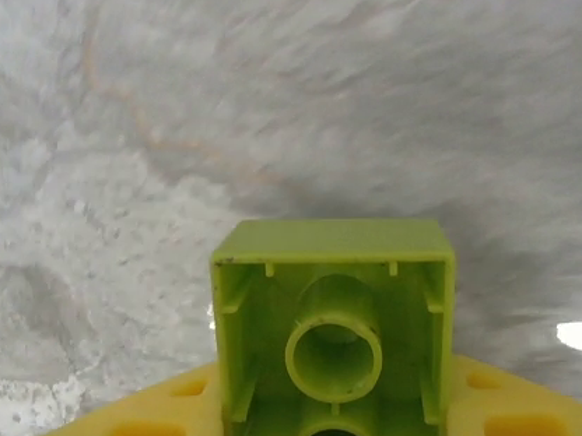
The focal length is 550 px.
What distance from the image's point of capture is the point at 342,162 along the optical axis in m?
0.10

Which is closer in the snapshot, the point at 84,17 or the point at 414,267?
the point at 414,267

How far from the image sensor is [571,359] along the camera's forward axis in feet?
0.33

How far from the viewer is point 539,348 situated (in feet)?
0.34

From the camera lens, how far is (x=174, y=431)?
0.07 meters

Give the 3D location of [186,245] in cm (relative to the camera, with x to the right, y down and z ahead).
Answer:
(-2.1, 0.5, 11.5)

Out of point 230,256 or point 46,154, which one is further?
point 46,154

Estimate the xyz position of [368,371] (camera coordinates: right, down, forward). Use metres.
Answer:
(0.011, 0.022, 0.079)

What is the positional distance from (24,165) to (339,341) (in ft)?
0.26

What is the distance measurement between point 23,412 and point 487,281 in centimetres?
10.9

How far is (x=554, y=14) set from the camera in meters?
0.09

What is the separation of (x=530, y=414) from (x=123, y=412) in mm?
54

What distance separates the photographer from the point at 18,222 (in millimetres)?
123

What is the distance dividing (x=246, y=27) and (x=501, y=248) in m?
0.06

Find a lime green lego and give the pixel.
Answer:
(333,330)

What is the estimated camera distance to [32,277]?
0.409 ft

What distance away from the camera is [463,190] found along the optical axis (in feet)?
0.33

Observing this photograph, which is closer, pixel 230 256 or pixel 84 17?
pixel 230 256
